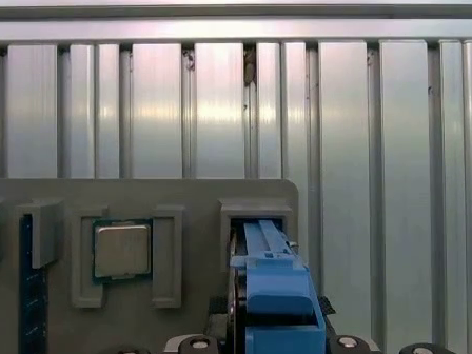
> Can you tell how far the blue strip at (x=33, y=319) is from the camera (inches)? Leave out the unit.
9.5
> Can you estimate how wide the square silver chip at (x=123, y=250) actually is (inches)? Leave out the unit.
1.3
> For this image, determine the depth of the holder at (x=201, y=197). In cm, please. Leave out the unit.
25.7
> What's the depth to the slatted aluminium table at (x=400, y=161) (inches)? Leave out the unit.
10.6
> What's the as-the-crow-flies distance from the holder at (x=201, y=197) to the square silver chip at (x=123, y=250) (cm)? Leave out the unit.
5.5
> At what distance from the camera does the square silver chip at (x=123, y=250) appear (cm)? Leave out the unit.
24.8
